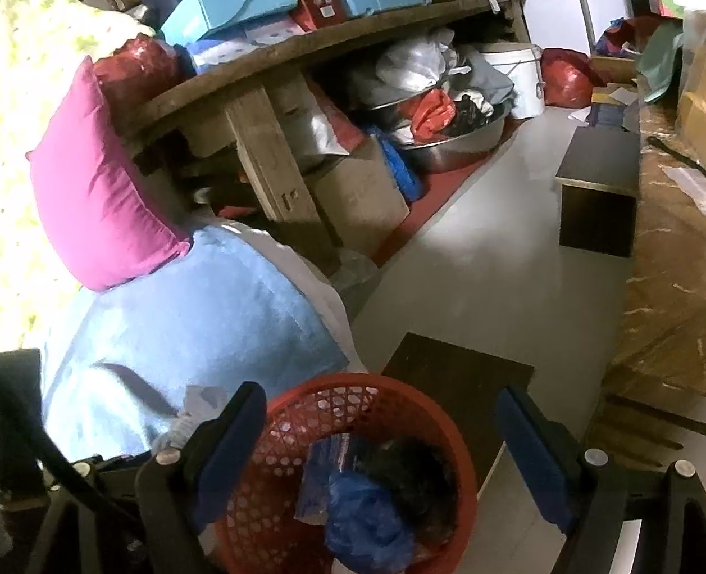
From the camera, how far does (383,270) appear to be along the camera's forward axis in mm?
972

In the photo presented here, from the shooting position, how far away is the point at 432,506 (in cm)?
22.7

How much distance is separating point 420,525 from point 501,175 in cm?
116.4

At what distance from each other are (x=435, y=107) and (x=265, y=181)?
704 mm

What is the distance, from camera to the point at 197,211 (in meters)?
1.159

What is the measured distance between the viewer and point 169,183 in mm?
1122

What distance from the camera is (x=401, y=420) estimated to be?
31.0cm

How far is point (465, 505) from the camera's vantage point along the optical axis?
19.5 cm

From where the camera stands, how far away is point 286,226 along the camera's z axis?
73.2cm

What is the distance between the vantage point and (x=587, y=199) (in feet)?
2.060

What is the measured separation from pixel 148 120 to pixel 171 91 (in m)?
0.061

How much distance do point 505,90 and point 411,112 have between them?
486mm

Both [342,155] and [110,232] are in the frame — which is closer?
[110,232]

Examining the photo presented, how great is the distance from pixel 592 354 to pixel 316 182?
73.1 cm

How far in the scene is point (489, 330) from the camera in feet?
2.323

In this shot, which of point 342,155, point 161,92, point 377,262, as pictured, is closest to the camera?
point 161,92

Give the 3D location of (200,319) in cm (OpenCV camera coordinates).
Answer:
(-18.2, 3.8, 38.1)

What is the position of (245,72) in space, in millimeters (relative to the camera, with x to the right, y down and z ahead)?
(-206, -395, 528)

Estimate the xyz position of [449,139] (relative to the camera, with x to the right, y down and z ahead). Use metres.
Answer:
(0.328, -0.515, 1.089)

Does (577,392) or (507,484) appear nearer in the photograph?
(507,484)

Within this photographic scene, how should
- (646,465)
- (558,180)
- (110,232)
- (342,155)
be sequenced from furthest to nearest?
(342,155)
(558,180)
(110,232)
(646,465)

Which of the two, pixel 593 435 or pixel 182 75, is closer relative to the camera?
pixel 593 435

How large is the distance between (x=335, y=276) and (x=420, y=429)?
0.605m
